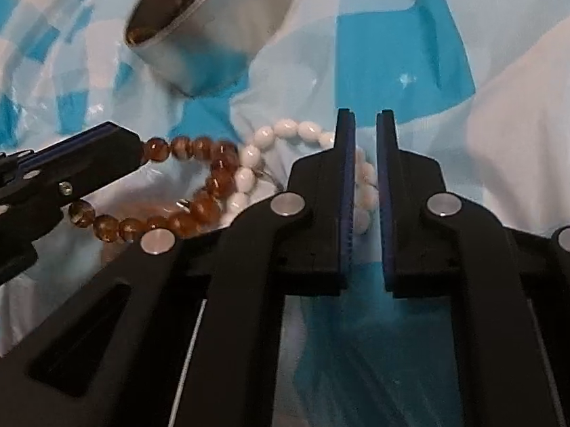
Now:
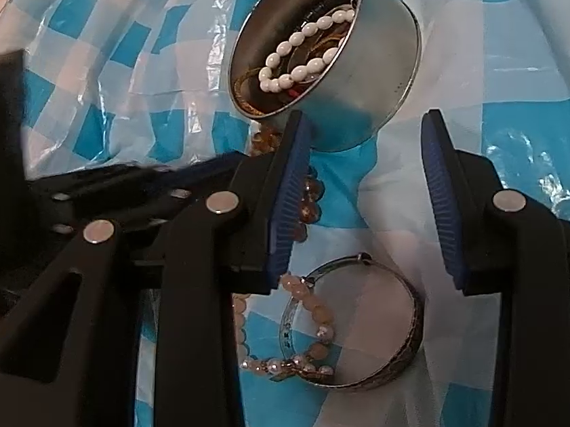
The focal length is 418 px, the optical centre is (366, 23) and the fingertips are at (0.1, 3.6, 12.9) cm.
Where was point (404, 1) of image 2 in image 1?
out of view
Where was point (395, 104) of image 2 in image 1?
[267, 40]
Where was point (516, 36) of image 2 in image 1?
out of view
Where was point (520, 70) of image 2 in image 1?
out of view
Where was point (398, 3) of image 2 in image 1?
out of view
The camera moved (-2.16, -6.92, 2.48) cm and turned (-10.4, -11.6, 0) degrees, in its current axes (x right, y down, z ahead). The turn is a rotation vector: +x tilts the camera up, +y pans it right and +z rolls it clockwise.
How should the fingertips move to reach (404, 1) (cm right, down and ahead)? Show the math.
In image 1: out of view, so can't triangulate
Estimated depth ≈ 23.2 cm
Right of the camera = (x - centre x) * depth / focal length = (404 - 366) * 23.2 / 418 = 2.1 cm
Down from the camera = (y - centre y) * depth / focal length = (1 - 23) * 23.2 / 418 = -1.2 cm
From the fingertips = (right, down, depth) - fingertips = (2.1, -1.2, 23.2) - (0.1, 3.6, 12.9) = (2.0, -4.8, 10.3) cm
Would the fingertips close on that exact spot? no
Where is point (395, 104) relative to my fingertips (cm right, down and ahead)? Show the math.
In image 1: (267, 40)
Lens distortion: small
Without the rotation = (267, 40) rotated by (10.4, 11.6, 0) degrees = (353, -36)
Shift in y = -36 - 104 = -140 px
Pixels from centre = -36 - 23 = -59 px
Depth = (focal length * move down - pixels from centre * move ahead) / shift = (418 * (-6.92) - (-59) * 2.48) / (-140) = (-2892.56 - (-146.32)) / (-140) = -2746.24 / (-140) = 19.6 cm
Right of the camera = (x - centre x) * depth / focal length = (395 - 366) * 19.6 / 418 = 1.4 cm
Down from the camera = (y - centre y) * depth / focal length = (104 - 23) * 19.6 / 418 = 3.8 cm
From the fingertips = (right, down, depth) - fingertips = (1.4, 3.8, 19.6) - (0.1, 3.6, 12.9) = (1.3, 0.2, 6.7) cm
Would the fingertips close on that exact spot? no
